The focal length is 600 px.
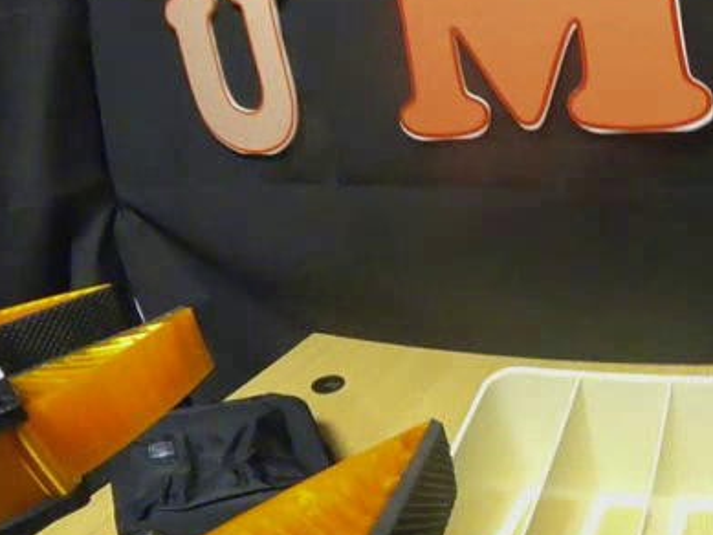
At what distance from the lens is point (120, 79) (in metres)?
0.96

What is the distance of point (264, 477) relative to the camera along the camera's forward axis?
58.7 cm

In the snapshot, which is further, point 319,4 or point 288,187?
point 288,187

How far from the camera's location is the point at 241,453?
24.38 inches

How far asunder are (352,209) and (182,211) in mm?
402

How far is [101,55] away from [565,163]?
0.87m

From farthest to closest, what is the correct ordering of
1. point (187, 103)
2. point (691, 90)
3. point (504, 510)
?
point (187, 103) > point (504, 510) > point (691, 90)

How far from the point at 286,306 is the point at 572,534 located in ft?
2.17

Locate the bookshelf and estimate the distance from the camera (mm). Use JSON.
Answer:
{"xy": [616, 530], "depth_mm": 450}

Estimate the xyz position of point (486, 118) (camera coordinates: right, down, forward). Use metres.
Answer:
(0.134, -0.178, 0.592)

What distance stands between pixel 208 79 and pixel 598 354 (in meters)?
0.70

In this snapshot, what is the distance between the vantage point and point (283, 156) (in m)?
0.80

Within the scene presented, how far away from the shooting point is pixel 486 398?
501 millimetres

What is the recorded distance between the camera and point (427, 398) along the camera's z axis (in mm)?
787

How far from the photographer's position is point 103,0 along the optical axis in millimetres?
900

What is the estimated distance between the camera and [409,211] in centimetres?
73.6

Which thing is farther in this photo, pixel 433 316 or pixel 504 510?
pixel 433 316

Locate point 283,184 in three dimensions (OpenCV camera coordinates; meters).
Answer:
(-0.108, -0.129, 0.836)

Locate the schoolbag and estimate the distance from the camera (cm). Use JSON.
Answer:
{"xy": [213, 457], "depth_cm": 61.7}
